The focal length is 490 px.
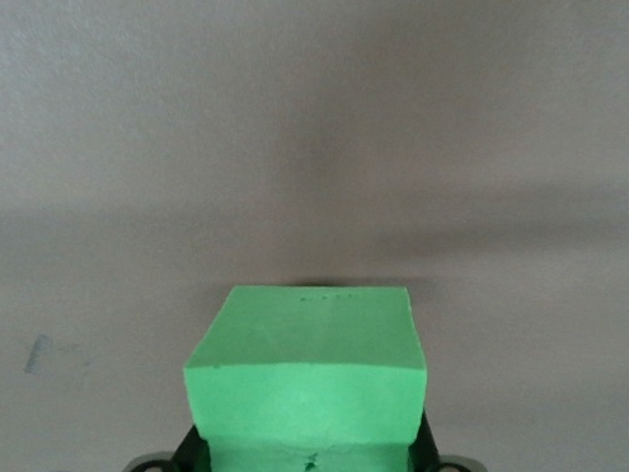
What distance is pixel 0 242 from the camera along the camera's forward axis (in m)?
0.203

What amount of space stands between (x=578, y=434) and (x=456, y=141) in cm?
15.2

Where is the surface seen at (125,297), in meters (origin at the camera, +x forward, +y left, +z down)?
(0.207, 0.078, 0.025)

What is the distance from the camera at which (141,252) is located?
20.3cm

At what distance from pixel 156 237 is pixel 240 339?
8.4cm

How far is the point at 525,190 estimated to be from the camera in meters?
0.197

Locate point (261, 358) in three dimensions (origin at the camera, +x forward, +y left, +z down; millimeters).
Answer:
(123, 13, 31)

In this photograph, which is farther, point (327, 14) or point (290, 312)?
point (327, 14)

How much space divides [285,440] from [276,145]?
0.368 ft

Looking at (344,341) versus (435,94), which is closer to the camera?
(344,341)

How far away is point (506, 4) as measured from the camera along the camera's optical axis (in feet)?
0.601

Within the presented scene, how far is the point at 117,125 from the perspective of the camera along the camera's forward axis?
0.634ft

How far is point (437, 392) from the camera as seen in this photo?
8.49 inches

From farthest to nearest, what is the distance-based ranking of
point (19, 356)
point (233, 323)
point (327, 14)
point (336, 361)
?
1. point (19, 356)
2. point (327, 14)
3. point (233, 323)
4. point (336, 361)

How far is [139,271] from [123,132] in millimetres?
55

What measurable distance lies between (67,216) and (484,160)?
16.7 cm

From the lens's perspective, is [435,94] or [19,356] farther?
[19,356]

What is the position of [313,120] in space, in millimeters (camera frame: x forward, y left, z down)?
(193, 0, -44)

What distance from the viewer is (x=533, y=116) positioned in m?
0.191

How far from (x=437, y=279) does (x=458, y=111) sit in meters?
0.068

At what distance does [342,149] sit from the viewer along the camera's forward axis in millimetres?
195

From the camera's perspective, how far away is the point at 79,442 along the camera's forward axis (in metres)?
0.222

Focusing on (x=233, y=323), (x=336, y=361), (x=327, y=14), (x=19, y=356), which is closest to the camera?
(x=336, y=361)
